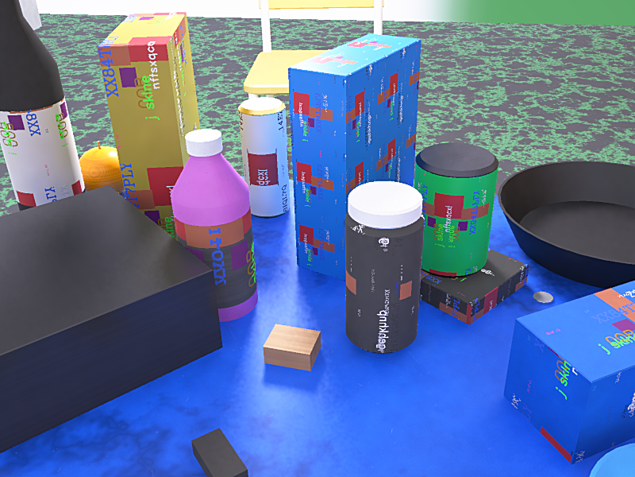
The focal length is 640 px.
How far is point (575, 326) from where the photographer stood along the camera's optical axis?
0.457 meters

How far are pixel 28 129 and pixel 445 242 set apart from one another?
44.8 centimetres

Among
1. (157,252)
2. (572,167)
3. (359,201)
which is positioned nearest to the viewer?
(359,201)

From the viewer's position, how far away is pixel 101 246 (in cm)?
56.0

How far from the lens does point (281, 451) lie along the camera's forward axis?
0.462 meters

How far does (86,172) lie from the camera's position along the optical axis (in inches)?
31.29

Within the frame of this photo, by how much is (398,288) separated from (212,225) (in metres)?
0.165

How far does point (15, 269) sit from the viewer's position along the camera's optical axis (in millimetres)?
531

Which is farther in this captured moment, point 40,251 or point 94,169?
point 94,169

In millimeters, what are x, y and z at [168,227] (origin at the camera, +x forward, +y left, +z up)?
(683, 158, 11)

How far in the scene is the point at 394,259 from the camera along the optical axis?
498 millimetres

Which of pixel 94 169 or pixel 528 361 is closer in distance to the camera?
pixel 528 361

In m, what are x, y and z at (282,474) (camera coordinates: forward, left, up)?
(0.444, 0.024, -0.162)

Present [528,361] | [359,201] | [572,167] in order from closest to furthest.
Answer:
1. [528,361]
2. [359,201]
3. [572,167]

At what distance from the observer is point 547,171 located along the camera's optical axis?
778mm

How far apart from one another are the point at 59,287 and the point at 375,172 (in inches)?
12.23

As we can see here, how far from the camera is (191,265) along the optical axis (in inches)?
20.82

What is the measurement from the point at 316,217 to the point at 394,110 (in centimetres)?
13.2

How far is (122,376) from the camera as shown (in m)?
0.507

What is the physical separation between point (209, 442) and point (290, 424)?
64mm

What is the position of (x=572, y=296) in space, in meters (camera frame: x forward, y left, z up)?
(0.617, -0.244, -0.056)

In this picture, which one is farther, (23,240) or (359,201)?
(23,240)

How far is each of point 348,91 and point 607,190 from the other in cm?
39.8
